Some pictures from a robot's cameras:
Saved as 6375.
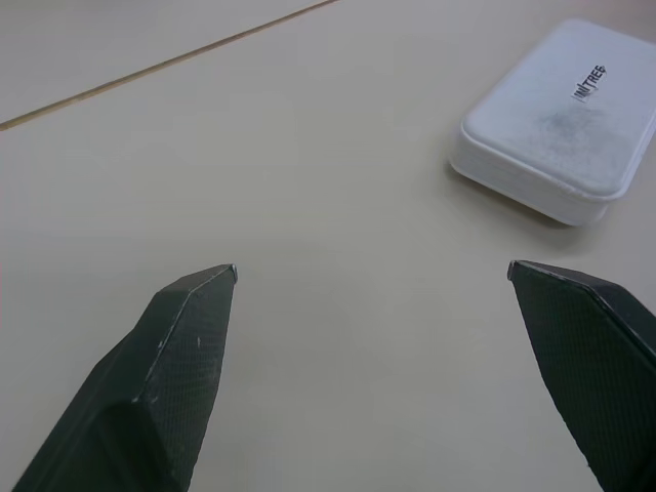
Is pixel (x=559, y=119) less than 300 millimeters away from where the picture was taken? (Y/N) Y
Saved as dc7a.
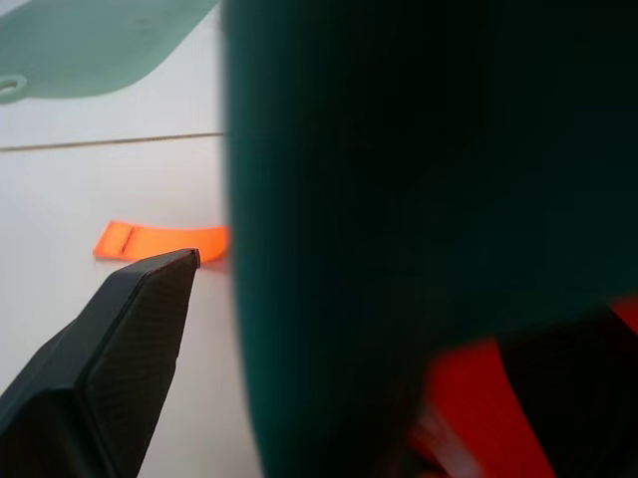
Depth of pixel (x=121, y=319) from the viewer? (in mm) approximately 60 millimeters
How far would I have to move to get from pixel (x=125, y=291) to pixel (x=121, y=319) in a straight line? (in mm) approximately 7 millimeters
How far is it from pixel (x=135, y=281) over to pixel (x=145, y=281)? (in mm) approximately 2 millimeters
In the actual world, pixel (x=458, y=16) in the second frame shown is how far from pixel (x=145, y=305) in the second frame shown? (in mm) approximately 90 millimeters
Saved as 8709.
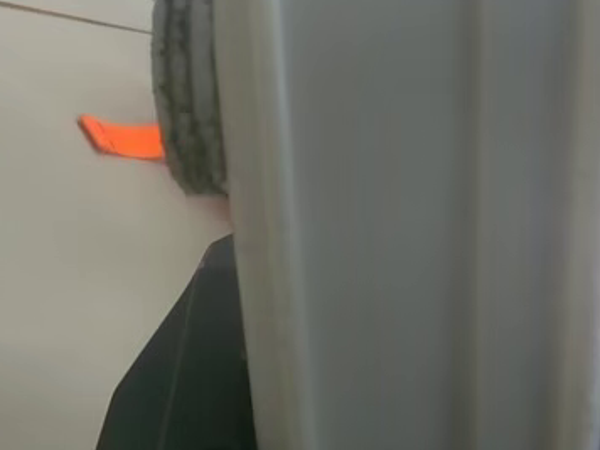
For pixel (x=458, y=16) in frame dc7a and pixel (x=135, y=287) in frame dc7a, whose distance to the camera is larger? pixel (x=458, y=16) in frame dc7a
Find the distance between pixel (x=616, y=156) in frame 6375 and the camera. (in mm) approximately 186 millimeters
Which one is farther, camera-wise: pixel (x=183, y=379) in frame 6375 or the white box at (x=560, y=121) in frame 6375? the white box at (x=560, y=121) in frame 6375
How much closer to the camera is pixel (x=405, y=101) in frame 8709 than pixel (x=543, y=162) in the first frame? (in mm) 128 millimeters
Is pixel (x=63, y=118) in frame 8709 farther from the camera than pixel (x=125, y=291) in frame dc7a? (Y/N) Y
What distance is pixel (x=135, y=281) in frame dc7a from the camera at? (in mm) approximately 69 millimeters
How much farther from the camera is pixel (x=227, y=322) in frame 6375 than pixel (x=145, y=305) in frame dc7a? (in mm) 27 millimeters
